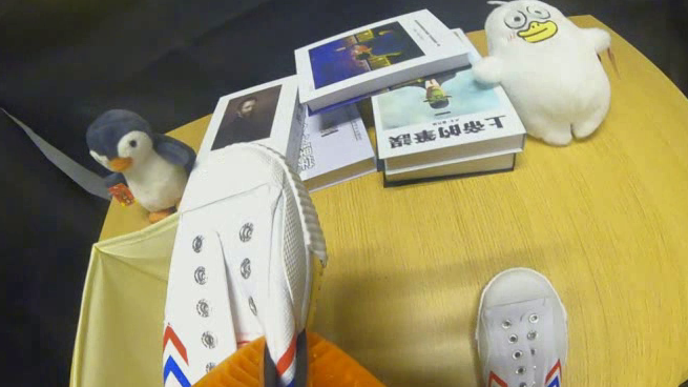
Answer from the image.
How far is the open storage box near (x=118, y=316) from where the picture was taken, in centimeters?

About 30.7 centimeters.

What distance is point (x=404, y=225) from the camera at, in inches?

About 15.8 inches from the camera.

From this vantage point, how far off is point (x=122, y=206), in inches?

That's 25.3 inches.

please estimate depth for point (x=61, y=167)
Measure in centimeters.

82.0 centimeters.

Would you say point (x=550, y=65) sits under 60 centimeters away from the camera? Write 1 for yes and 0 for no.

1

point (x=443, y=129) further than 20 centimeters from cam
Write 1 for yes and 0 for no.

1

